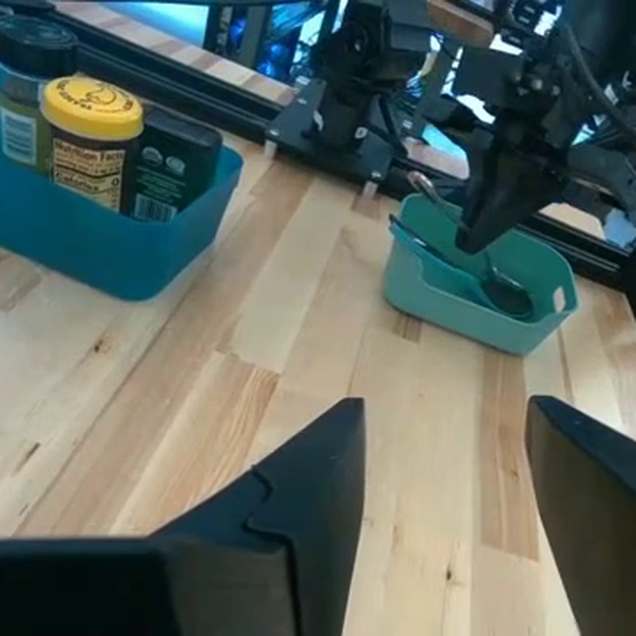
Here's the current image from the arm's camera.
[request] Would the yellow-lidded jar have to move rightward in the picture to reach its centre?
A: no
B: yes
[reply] B
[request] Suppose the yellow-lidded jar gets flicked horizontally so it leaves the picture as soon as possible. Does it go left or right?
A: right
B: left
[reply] B
